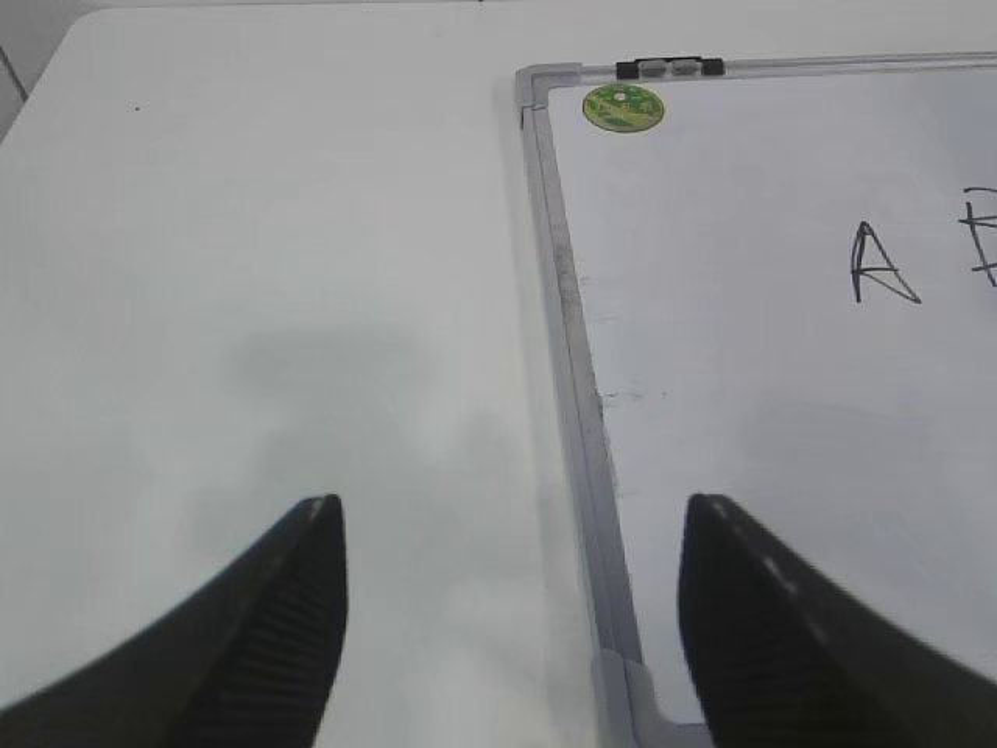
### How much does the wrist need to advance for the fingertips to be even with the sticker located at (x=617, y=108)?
about 42.6 cm

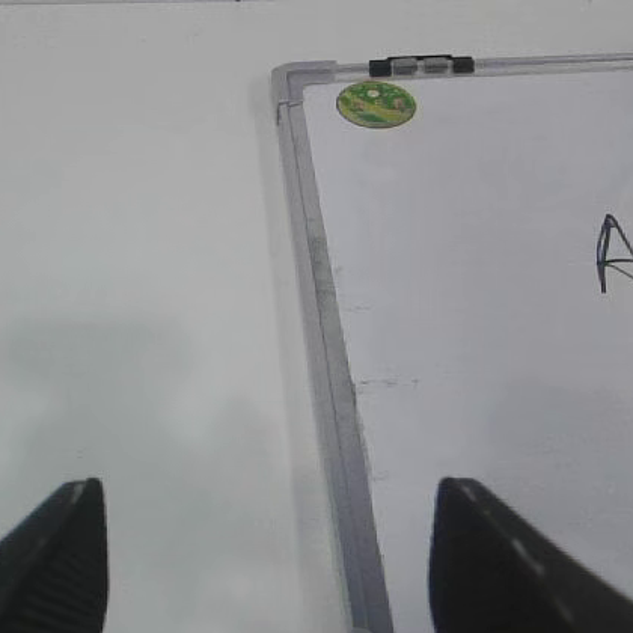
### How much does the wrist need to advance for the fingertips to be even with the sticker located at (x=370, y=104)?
about 42.6 cm

